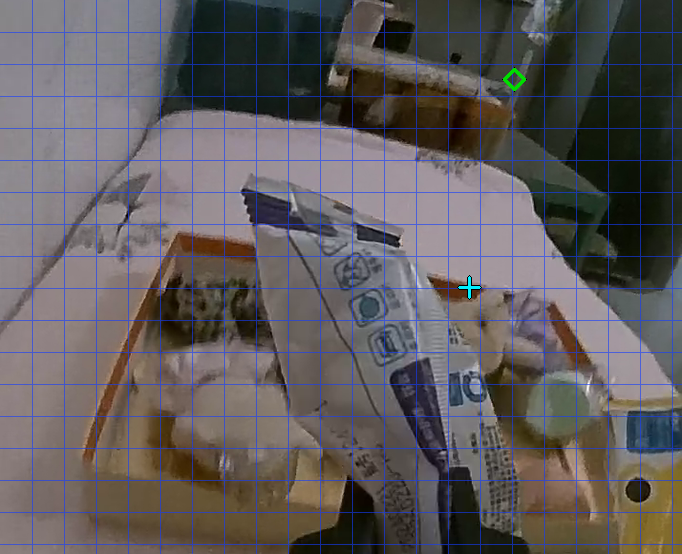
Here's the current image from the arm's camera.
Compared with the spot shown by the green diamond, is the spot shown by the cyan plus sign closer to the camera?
yep
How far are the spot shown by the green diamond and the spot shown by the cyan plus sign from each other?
182 cm
